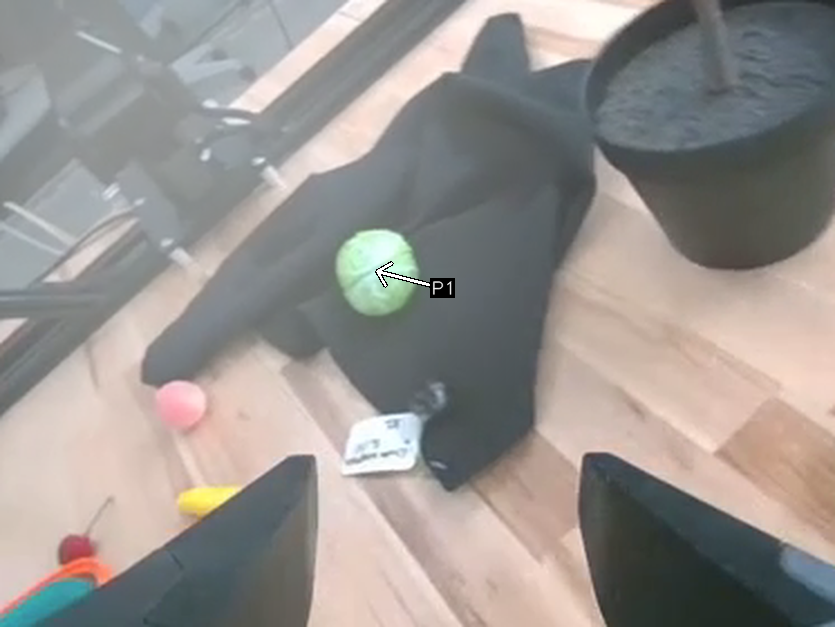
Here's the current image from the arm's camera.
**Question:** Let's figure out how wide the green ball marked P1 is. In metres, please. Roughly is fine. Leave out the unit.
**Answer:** 0.05

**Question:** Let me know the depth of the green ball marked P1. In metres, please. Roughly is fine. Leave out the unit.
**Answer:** 0.44

